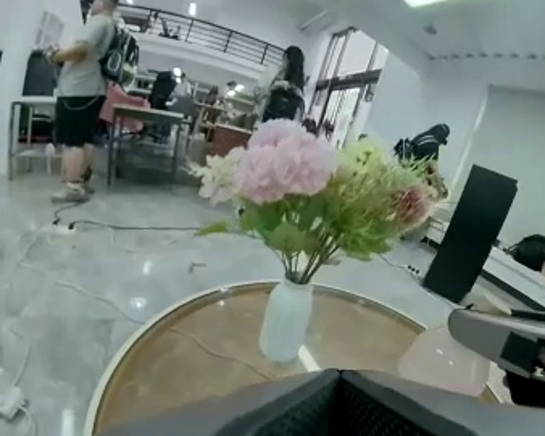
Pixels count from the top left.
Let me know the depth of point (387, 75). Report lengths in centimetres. 401.3 cm.
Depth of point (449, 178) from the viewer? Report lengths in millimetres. 2893 mm.
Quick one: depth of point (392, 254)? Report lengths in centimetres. 220.3 cm.
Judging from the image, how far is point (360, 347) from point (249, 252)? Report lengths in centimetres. 126.0 cm.
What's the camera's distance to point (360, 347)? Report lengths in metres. 0.415 m.
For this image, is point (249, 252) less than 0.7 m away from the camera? No.
